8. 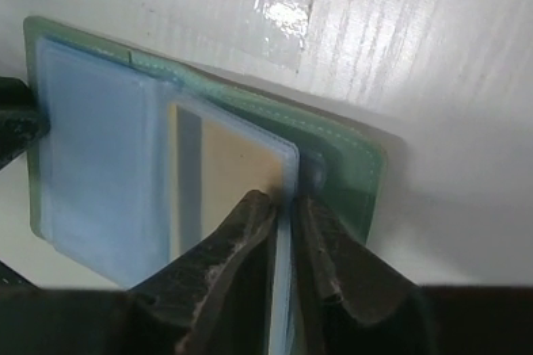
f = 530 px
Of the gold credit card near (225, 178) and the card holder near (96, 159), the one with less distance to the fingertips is the gold credit card.
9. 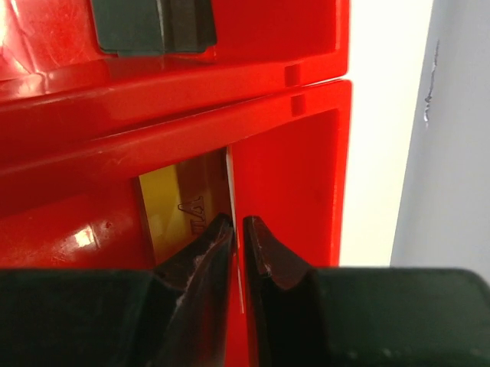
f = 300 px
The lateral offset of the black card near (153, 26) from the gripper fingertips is 0.04 m to the left.
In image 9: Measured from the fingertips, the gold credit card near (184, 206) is 0.03 m away.
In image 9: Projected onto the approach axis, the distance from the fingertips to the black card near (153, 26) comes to 0.06 m.
